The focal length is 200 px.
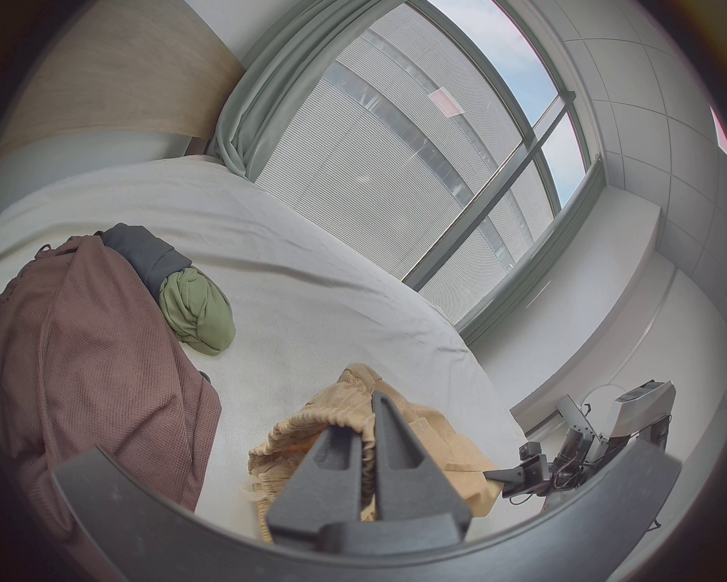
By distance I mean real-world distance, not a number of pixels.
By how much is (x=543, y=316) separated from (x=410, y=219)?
1616mm

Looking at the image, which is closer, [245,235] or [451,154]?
[245,235]

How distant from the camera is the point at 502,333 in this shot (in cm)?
174.1

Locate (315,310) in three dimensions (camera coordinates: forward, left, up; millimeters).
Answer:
(447, 111, -45)

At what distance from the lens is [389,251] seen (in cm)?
141.9

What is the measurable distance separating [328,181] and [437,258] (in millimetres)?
931

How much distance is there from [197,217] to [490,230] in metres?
1.757

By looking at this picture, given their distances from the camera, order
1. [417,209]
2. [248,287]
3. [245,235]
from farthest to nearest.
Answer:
[417,209]
[245,235]
[248,287]

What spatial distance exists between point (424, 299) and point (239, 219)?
4.281 feet

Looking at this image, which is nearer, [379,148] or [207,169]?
[207,169]

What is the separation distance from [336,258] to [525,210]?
1695mm

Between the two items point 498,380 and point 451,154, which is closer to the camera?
point 451,154

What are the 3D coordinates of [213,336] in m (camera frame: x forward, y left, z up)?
(0.216, 0.196, -0.059)

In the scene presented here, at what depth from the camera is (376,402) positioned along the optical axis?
0.074 metres

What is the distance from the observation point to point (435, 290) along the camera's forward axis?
156.0 centimetres

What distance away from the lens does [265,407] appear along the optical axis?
8.55 inches

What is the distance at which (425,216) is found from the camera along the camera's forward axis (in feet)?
4.351

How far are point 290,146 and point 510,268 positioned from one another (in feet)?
6.704

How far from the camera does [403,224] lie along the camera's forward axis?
132.9 cm

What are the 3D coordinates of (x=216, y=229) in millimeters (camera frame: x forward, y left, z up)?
(401, 360, 153)

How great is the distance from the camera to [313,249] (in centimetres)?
73.1

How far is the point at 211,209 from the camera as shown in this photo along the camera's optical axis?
17.33 inches

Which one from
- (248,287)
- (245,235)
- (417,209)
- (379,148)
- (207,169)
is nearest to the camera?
(248,287)
